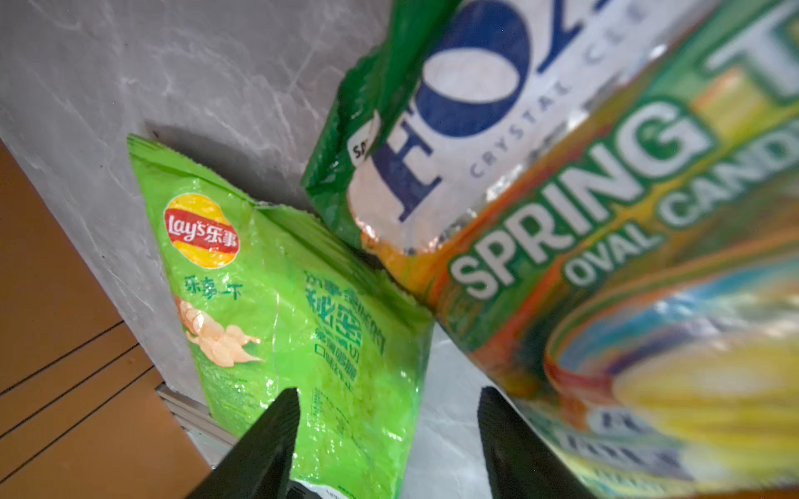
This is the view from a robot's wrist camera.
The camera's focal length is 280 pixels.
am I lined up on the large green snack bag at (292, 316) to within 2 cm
No.
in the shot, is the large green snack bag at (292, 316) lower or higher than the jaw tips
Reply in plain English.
The large green snack bag at (292, 316) is higher in the shot.
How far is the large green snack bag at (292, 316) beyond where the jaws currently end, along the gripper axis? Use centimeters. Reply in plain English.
Around 5.4 cm to go.
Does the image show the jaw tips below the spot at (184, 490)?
No.
